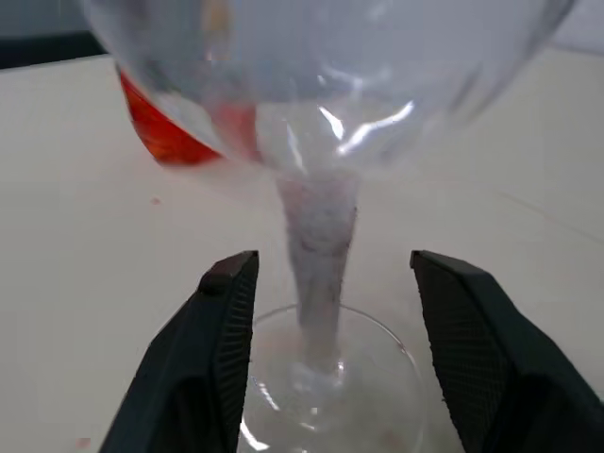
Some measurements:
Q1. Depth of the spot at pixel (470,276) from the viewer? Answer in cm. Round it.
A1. Around 8 centimetres.

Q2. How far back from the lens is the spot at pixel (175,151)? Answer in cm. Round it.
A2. Around 25 centimetres.

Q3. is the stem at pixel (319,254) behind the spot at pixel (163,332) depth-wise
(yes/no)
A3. Yes.

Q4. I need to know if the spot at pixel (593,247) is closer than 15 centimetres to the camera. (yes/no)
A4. No.

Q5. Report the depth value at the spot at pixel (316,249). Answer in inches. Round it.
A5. Around 4 inches.

